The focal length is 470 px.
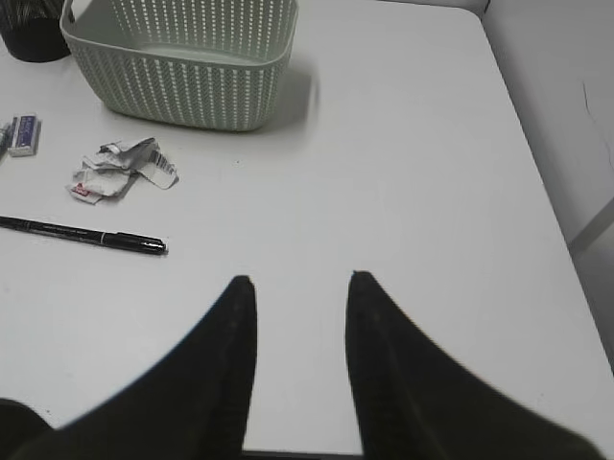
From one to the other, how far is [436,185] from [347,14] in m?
0.29

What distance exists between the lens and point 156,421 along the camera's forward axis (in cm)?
6.2

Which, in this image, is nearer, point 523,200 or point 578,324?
point 578,324

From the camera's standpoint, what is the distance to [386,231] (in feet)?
1.34

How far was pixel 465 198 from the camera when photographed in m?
0.44

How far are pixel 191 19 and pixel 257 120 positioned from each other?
0.514ft

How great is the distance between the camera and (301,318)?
0.35 m

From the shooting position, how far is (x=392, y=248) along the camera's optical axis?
399mm

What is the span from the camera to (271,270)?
14.83 inches

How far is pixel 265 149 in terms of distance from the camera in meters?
0.46

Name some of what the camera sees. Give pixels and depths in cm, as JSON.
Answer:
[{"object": "black pen", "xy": [81, 235], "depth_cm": 37.5}]

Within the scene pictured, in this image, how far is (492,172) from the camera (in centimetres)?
46.3

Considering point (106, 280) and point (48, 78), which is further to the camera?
point (48, 78)

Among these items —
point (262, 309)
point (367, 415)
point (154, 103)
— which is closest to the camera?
point (367, 415)

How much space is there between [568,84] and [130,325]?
0.48 meters

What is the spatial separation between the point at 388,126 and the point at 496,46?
249 millimetres

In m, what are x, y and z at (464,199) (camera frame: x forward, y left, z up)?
(0.440, -0.145, 0.012)

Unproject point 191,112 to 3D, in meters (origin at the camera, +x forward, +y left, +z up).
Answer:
(0.442, 0.110, 0.093)
